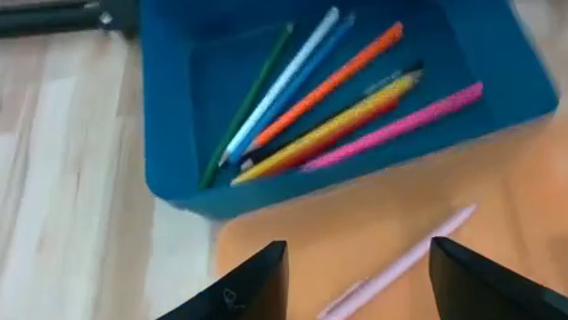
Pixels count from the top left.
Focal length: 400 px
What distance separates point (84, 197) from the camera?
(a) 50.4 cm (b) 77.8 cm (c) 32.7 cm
(c) 32.7 cm
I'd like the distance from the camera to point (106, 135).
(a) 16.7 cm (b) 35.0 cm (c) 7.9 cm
(b) 35.0 cm
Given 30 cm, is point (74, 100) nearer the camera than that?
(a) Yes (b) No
(b) No
